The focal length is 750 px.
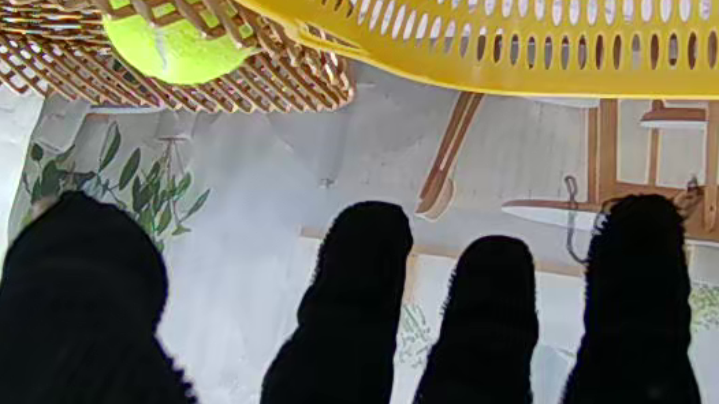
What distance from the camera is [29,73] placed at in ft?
1.668

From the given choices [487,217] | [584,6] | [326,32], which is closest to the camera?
[326,32]

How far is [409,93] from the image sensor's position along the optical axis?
795 millimetres

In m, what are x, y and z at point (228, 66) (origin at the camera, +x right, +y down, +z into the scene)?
(-0.054, -0.058, 0.320)

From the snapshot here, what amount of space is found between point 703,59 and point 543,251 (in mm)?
467

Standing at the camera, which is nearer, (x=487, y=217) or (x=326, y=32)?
(x=326, y=32)

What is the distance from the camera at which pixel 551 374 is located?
0.688 metres

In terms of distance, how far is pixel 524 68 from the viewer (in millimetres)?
286

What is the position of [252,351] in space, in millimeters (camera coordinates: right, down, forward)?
(-113, 161, 834)

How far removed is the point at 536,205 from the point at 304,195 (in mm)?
265

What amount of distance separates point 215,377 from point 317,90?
1.772 feet

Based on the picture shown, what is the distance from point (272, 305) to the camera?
0.832m

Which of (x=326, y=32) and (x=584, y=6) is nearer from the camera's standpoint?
(x=326, y=32)

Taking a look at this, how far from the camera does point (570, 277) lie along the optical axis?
2.271ft

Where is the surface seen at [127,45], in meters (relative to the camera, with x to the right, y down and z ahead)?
(-0.094, -0.065, 0.314)

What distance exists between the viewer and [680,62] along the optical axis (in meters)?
0.257

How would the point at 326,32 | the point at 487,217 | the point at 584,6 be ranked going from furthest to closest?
1. the point at 487,217
2. the point at 584,6
3. the point at 326,32

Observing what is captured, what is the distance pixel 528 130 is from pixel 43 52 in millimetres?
437

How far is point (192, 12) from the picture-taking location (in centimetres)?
25.6

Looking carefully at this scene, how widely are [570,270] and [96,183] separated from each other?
0.673m

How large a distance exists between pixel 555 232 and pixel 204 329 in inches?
16.53

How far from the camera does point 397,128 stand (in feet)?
2.612
